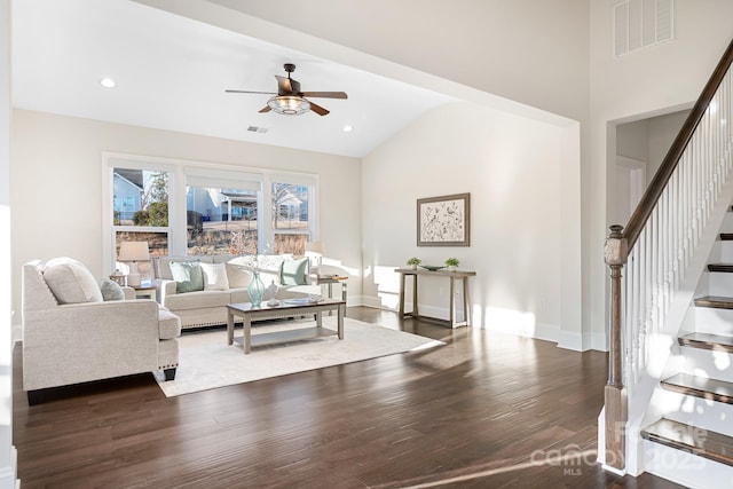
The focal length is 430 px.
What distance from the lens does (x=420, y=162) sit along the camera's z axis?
22.9 feet

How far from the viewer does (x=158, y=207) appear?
6.25 meters

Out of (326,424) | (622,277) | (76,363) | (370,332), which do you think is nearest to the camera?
(622,277)

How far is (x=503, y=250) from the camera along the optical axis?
18.8ft

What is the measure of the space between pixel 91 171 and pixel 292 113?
2846 mm

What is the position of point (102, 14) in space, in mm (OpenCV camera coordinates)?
(-2384, -2079, 3918)

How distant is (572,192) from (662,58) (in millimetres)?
1475

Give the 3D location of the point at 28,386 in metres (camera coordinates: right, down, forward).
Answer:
(-2.39, 1.00, 3.06)

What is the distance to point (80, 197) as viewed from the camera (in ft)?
18.3

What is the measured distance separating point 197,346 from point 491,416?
328 cm

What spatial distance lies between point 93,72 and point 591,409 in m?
5.75

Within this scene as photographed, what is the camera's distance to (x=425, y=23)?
336cm

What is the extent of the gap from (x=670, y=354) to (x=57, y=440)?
11.5 ft

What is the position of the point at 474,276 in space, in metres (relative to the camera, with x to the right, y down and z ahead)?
(1.52, 0.45, 6.11)

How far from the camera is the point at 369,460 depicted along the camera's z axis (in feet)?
7.46

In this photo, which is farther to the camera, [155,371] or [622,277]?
[155,371]

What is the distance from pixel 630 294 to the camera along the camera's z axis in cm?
231

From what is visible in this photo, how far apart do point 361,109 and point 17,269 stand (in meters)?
4.86

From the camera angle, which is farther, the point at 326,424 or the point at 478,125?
the point at 478,125

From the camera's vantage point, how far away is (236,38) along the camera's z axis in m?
4.43

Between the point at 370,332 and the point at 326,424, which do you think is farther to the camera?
the point at 370,332

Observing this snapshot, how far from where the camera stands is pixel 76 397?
3250mm

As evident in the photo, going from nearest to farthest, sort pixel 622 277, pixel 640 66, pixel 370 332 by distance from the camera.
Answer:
pixel 622 277
pixel 640 66
pixel 370 332
